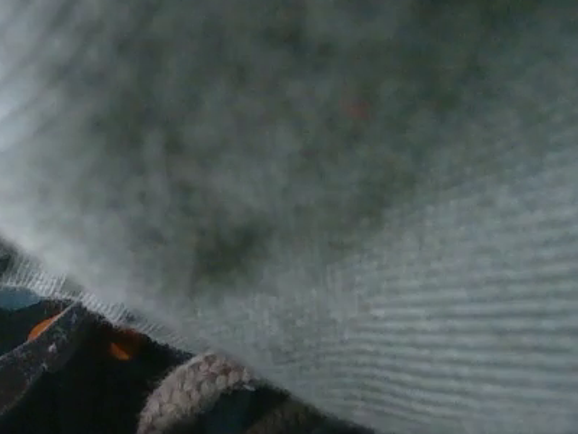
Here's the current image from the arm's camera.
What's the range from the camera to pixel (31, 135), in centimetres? 6.1
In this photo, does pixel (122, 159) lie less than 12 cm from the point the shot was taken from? yes
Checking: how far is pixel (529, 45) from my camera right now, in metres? 0.052
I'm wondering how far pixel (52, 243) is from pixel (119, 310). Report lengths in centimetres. 1.1
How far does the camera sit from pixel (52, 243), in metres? 0.068
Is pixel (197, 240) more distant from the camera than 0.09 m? no
